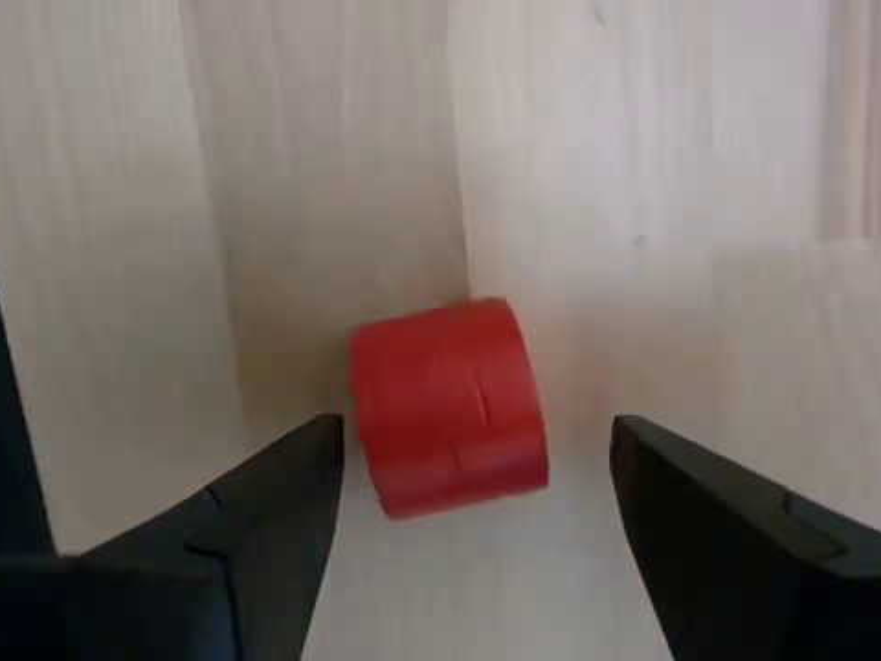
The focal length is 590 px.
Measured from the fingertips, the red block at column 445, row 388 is 1.9 centimeters away.
